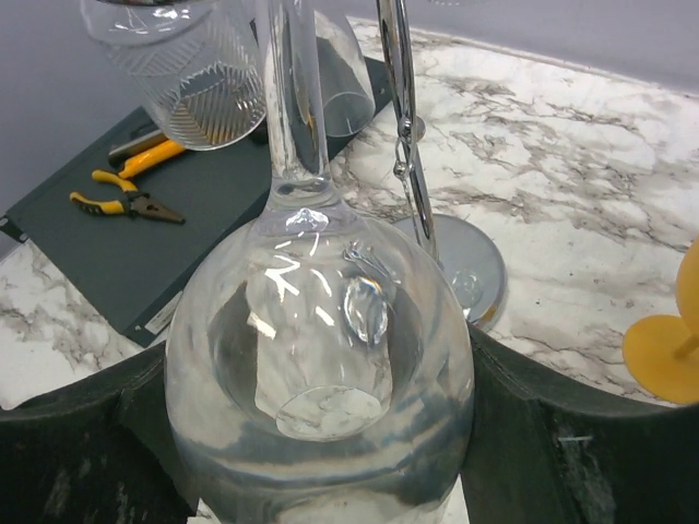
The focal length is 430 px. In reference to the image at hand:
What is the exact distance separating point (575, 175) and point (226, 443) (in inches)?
18.72

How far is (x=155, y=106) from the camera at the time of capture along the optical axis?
202mm

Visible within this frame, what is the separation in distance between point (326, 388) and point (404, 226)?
1.282 feet

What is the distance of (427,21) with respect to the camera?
643mm

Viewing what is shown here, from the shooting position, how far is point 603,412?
0.062 metres

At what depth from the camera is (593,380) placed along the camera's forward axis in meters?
0.344

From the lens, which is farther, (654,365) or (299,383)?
(654,365)

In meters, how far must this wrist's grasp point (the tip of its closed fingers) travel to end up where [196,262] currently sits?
0.324

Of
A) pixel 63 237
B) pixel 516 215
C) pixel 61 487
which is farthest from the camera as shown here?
pixel 63 237

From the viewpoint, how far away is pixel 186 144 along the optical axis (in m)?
0.226

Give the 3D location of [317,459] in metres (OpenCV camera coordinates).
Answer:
(-0.006, 0.033, 0.072)

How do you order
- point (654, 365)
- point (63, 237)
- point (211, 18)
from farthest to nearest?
point (63, 237) > point (654, 365) > point (211, 18)

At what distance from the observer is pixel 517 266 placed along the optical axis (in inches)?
16.12

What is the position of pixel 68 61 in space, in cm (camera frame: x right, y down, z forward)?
(-37.9, -27.1, 56.2)

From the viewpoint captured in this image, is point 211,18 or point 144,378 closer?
point 144,378

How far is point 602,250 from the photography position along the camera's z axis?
40.2cm

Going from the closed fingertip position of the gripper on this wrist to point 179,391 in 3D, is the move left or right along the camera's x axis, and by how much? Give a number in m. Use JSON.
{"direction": "left", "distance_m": 0.029}

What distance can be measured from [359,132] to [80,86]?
0.395 m

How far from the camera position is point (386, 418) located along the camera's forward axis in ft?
0.237

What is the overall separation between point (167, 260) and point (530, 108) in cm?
45.3

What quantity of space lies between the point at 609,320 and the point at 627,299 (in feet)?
0.088

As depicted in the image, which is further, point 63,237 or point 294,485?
point 63,237

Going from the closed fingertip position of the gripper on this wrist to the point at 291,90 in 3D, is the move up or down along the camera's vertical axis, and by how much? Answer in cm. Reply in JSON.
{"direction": "up", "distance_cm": 5.6}

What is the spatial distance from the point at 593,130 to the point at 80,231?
0.597 m

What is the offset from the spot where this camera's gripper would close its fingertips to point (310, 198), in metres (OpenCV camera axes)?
(-0.003, -0.034, -0.055)

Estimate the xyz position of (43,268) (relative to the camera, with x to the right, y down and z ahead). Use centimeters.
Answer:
(-39.0, 0.4, 53.3)

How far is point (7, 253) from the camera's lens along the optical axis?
561 millimetres
